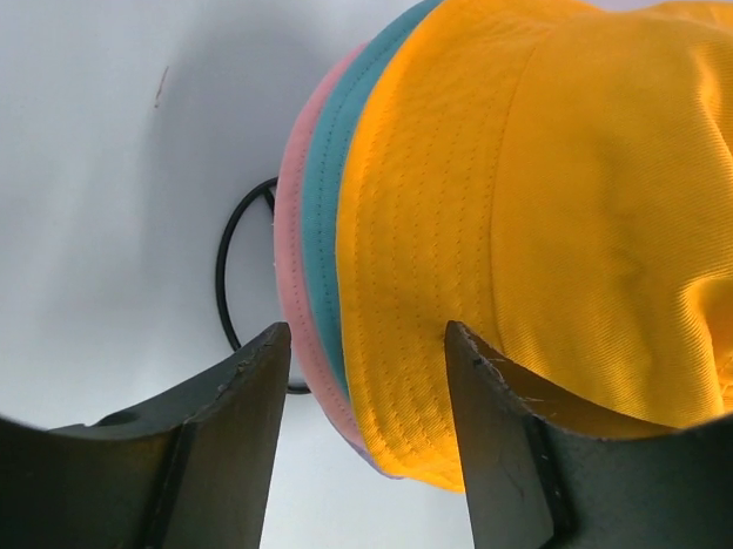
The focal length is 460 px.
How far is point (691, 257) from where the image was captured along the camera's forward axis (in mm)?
111

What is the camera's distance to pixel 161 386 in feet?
0.74

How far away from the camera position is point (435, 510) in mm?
440

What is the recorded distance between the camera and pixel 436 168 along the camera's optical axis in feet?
0.47

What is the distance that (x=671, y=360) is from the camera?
4.51 inches

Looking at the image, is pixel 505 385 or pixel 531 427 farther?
pixel 505 385

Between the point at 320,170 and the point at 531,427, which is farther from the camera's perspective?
the point at 320,170

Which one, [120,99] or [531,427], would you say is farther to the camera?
[120,99]

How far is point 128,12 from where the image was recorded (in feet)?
0.73

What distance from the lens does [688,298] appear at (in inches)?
4.36

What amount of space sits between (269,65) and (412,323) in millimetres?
231

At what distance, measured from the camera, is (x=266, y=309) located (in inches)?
11.09

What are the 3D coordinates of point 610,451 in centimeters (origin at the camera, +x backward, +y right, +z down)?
(-4.7, 2.5, 1.8)

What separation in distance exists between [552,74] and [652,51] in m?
0.03

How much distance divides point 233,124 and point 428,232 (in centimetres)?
17.8

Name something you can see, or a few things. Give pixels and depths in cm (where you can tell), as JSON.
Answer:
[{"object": "teal fabric bucket hat", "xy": [327, 215], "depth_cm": 15.4}, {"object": "pink fabric bucket hat", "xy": [291, 226], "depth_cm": 16.2}, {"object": "black wire ring", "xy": [227, 273]}]

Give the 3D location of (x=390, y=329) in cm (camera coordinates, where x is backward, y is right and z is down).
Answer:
(-14.4, 0.7, 1.7)
